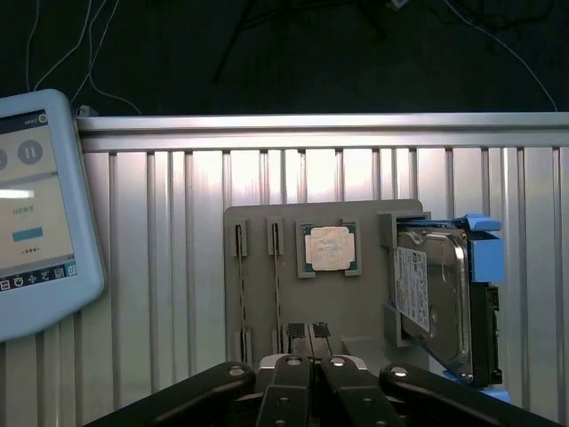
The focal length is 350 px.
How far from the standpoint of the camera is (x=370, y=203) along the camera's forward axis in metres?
0.367

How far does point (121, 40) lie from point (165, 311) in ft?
3.816

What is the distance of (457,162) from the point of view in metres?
0.378

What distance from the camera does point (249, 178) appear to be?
373 millimetres

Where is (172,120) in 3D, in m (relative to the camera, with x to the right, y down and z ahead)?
(-0.118, -0.103, 0.370)

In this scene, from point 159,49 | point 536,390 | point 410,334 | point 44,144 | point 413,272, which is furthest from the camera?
point 159,49

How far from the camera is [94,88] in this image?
1182 millimetres

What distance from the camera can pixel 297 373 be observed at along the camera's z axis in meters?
0.098

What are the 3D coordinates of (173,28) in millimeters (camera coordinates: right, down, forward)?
(-375, -648, 1185)

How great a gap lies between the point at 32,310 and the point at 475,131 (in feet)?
1.590

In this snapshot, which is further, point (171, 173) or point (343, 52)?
point (343, 52)

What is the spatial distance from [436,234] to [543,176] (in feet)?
0.723

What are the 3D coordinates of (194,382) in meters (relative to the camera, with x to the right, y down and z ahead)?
(-0.024, 0.043, 0.092)

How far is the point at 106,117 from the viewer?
0.368m

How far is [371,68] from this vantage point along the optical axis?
3.906ft

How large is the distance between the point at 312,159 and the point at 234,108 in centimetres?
87.5

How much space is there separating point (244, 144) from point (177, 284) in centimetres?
16.4

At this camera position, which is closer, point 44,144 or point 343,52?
point 44,144

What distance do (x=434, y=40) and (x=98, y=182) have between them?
49.31 inches

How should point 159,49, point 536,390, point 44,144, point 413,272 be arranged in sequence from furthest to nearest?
point 159,49 > point 536,390 > point 44,144 > point 413,272

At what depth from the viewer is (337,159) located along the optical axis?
377mm

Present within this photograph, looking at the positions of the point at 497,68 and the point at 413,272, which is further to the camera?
the point at 497,68

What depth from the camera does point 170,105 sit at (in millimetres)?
1172
